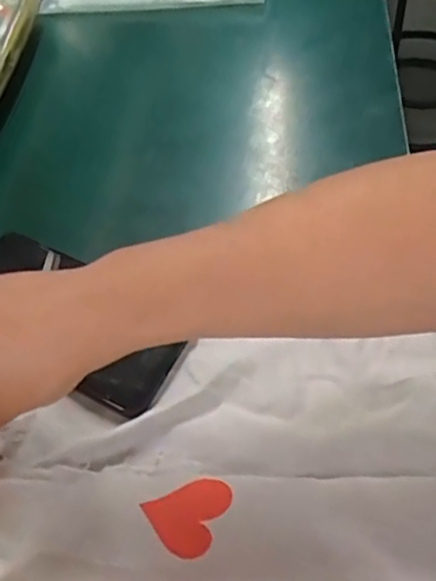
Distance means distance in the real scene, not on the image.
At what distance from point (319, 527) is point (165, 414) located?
0.347 feet

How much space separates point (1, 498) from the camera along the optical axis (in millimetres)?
335

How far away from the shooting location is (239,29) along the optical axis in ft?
1.983

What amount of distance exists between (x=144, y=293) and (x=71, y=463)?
0.140 m

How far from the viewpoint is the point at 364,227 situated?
0.776 feet

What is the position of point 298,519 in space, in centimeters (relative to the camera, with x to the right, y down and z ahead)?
(4.3, 11.9, 32.3)

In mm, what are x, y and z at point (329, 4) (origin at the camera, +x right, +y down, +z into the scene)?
(112, -286, 566)

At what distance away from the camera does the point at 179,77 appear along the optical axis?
0.640 m

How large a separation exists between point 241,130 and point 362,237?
0.456m

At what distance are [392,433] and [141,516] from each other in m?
0.145

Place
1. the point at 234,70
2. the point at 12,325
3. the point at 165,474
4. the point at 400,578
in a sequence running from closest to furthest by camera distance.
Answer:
1. the point at 12,325
2. the point at 400,578
3. the point at 165,474
4. the point at 234,70

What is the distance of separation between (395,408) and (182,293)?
0.161m

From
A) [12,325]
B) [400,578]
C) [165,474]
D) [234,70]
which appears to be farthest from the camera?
[234,70]

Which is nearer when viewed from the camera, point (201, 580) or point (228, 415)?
point (201, 580)

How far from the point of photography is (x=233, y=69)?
24.44 inches

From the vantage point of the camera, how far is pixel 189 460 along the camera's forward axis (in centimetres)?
34.9

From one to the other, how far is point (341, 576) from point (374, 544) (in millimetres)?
23

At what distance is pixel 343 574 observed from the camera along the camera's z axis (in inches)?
12.19

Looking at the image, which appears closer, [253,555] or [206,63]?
[253,555]

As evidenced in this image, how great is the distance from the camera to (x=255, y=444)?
0.348 m

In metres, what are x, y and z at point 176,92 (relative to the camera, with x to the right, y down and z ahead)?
(-0.046, -0.222, 0.651)

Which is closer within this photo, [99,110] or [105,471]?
[105,471]

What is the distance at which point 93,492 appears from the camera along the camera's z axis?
0.343 meters
